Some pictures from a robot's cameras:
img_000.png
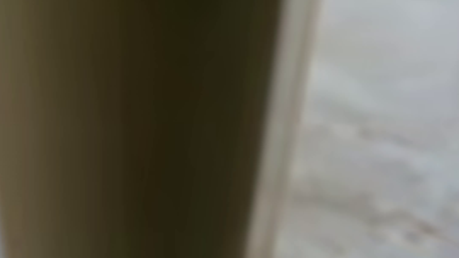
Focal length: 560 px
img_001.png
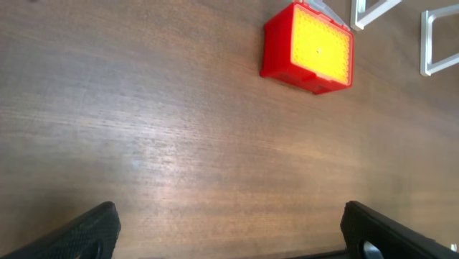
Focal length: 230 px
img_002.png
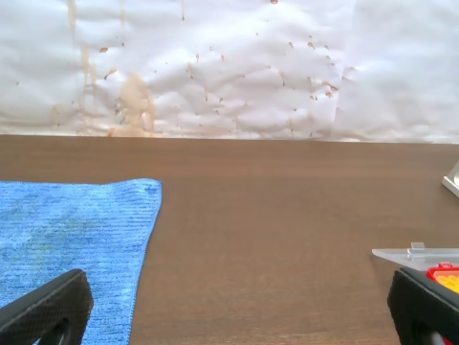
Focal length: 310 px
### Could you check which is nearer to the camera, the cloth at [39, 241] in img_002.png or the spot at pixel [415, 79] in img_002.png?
the cloth at [39, 241] in img_002.png

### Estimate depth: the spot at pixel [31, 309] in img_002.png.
3.0 inches

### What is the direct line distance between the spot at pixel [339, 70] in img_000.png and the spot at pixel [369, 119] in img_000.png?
2.1 inches

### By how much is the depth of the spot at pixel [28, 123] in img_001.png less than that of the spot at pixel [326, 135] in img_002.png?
17.7 inches

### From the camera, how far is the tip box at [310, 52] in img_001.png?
11.7 inches

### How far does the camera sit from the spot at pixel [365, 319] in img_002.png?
11.2 inches

